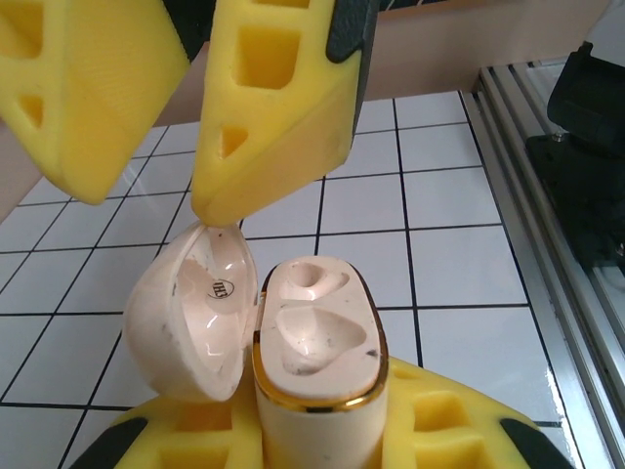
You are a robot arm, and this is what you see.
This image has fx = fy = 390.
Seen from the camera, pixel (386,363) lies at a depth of 2.4 in.
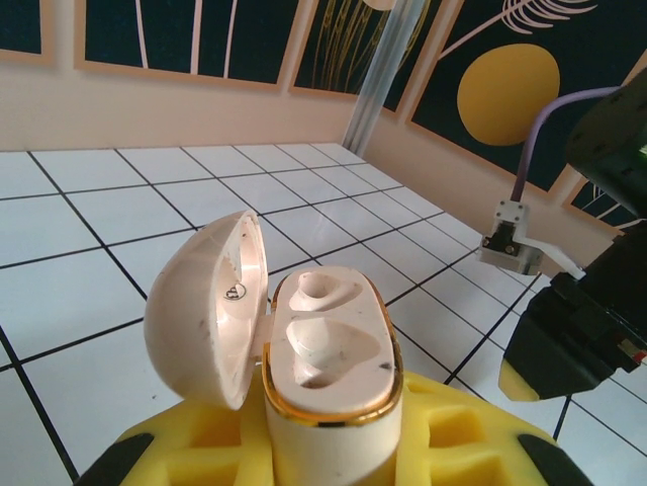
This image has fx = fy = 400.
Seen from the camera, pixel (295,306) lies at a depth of 3.3 in.
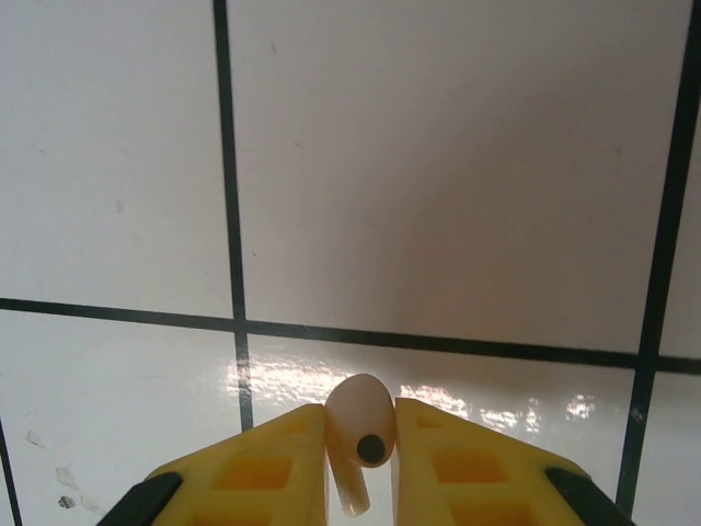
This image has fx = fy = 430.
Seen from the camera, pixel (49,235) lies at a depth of 5.1 in.
